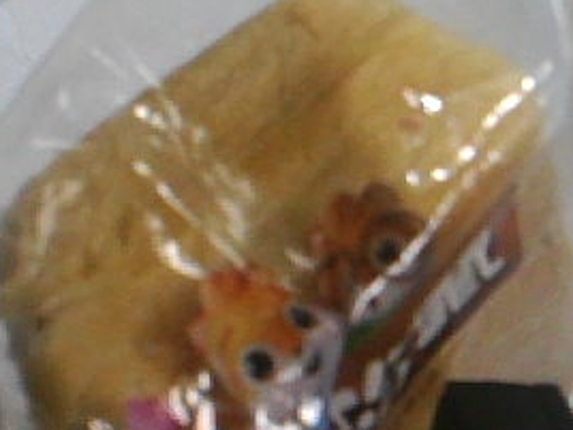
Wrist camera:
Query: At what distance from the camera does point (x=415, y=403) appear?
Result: Approx. 113 millimetres.
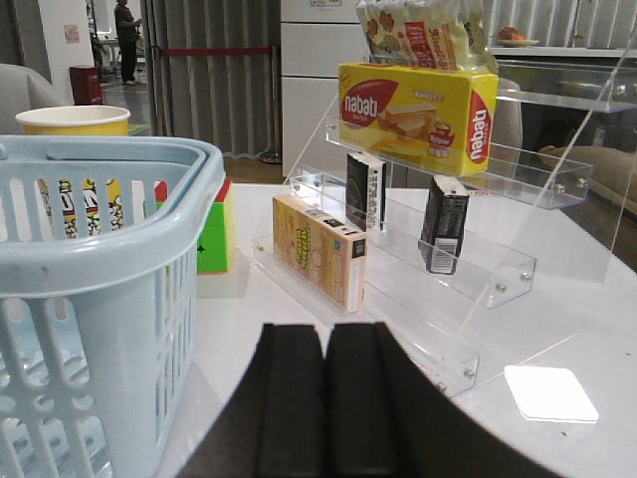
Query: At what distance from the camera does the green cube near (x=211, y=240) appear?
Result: Approx. 570 millimetres.
